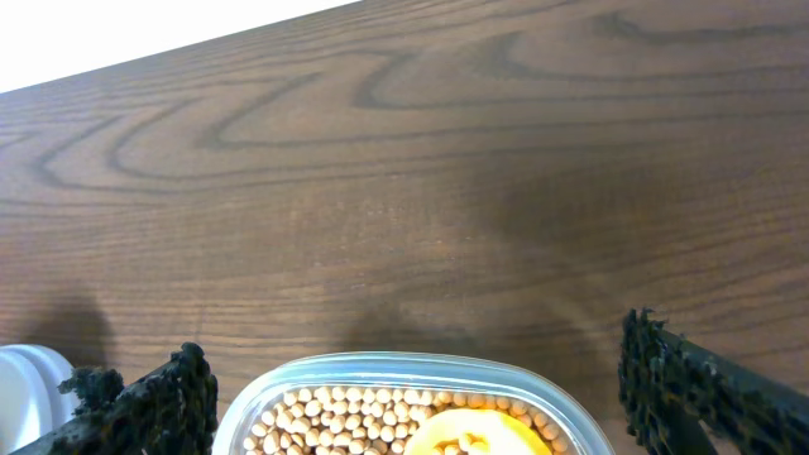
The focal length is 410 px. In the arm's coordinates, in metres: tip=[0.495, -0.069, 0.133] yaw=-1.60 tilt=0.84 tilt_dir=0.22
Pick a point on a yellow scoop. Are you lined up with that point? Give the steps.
Yellow scoop: pixel (501, 434)
Where the gripper would land if it went straight down: (450, 381)
Gap right in the image ≈ 0.018 m
Gap up in the image ≈ -0.019 m
Image right, in the arm's axes = (cos(yaw), sin(yaw)) = (cos(-1.60), sin(-1.60)) = (-0.029, -1.000)
Image up, in the arm's axes = (-sin(yaw), cos(yaw)) = (1.000, -0.029)
Move = gap right × image right + gap up × image up = 0.018 × (-0.029, -1.000) + (-0.019) × (1.000, -0.029) = (-0.020, -0.017) m
Goal = tip + move = (0.495, -0.069) + (-0.020, -0.017) = (0.475, -0.086) m
Distance to move = √((-0.020)² + (-0.017)²) = 0.026 m
Lined up (within 0.02 m)? 0.026 ≥ 0.02, so no
